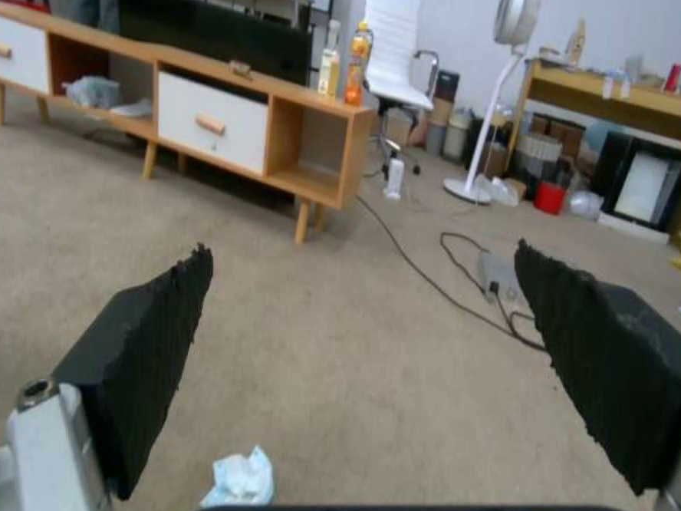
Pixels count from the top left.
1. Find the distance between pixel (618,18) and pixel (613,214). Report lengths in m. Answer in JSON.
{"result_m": 1.57}
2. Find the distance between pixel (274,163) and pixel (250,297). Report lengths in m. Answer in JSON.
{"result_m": 0.49}
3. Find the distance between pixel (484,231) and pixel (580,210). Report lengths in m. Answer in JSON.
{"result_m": 1.33}
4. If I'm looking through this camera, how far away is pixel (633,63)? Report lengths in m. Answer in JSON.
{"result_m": 2.93}
